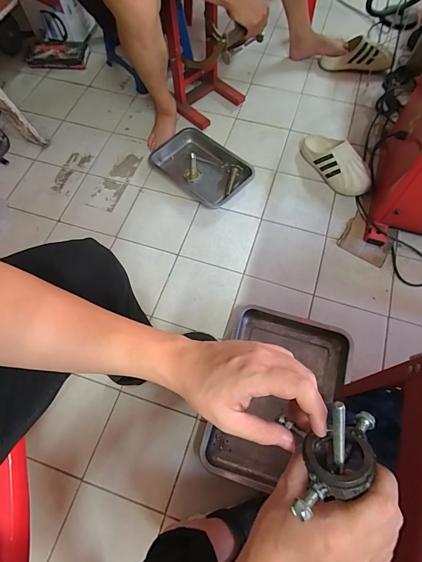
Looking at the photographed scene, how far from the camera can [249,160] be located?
1061 millimetres

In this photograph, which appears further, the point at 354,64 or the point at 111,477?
the point at 354,64

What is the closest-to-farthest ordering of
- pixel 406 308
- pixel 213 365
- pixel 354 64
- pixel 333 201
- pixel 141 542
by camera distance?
pixel 213 365 < pixel 141 542 < pixel 406 308 < pixel 333 201 < pixel 354 64

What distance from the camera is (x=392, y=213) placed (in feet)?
2.844

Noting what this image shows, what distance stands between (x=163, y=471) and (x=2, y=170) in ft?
3.333

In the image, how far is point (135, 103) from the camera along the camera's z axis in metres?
1.160

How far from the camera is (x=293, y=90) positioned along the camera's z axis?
1160 millimetres

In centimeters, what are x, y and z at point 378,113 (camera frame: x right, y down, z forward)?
(56.3, -56.4, 109.5)

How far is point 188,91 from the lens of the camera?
3.906 ft

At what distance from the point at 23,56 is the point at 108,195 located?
729 mm

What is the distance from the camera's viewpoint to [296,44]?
1.167 m

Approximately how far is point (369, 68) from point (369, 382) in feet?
3.604

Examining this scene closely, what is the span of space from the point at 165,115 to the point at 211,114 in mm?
177

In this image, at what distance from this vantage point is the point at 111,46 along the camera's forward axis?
3.901 ft

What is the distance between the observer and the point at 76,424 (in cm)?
76.6

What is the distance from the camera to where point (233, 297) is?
87.7 centimetres

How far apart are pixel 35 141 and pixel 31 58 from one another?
0.410 meters

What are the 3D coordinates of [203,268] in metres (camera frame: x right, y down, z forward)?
(-0.022, -0.037, 0.921)

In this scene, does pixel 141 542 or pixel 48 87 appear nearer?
pixel 141 542

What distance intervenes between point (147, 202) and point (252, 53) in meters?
0.740

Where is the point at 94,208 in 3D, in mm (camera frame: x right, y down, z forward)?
(-362, -226, 1011)

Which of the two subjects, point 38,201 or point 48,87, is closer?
point 38,201

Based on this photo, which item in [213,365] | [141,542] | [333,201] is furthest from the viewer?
[333,201]
